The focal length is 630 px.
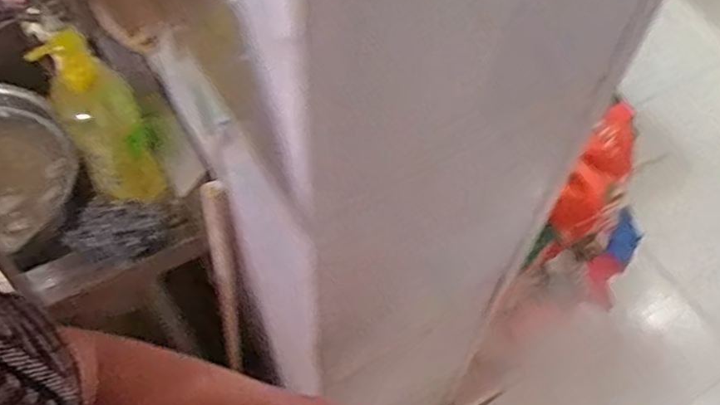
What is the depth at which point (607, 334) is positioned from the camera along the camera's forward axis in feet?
5.492

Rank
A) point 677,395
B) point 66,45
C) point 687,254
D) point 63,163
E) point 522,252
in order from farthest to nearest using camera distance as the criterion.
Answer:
point 687,254 → point 677,395 → point 63,163 → point 522,252 → point 66,45

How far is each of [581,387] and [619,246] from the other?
443mm

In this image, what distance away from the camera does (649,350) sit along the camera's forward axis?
1.644 m

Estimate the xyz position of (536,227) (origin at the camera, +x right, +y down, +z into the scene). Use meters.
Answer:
(0.200, 0.029, 0.712)

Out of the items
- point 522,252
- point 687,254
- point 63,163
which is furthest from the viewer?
point 687,254

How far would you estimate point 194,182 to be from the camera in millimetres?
749

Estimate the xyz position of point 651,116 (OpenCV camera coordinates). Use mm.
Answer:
(928, -274, 1990)

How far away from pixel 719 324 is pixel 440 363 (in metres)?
1.079

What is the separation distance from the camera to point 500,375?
4.952 feet

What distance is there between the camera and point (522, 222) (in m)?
0.681

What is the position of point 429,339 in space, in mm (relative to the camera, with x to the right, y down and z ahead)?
(95, 186, 861)

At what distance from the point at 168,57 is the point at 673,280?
1.622 m

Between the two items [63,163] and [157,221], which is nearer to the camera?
[157,221]

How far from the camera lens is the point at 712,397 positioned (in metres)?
1.565

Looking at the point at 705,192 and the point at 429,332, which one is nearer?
the point at 429,332

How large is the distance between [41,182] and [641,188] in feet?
5.292

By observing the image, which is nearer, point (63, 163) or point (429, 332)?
point (429, 332)

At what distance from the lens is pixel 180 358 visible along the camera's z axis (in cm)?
50.0

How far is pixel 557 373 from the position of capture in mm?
1569

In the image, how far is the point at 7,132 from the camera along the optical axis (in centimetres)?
115.2

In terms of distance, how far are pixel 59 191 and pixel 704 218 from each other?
173.1 centimetres

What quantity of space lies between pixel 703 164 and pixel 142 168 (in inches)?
69.11
